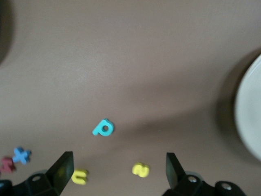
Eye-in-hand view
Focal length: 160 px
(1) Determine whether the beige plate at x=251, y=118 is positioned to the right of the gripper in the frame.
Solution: Yes.
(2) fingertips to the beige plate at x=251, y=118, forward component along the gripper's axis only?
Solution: 3.0 inches.
